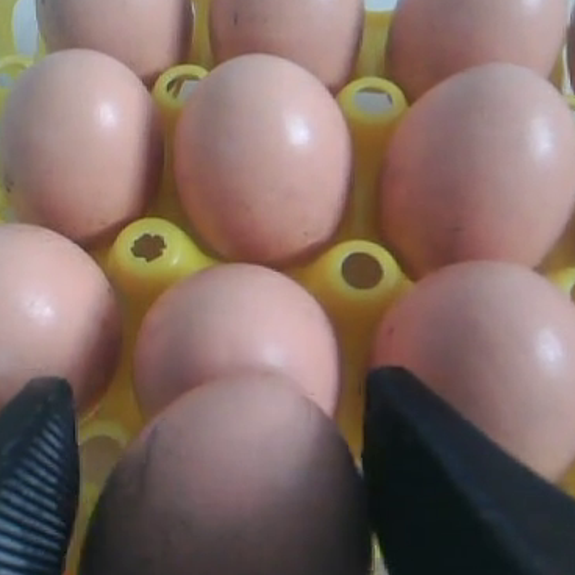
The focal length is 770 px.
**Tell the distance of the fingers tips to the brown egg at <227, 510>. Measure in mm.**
25 millimetres

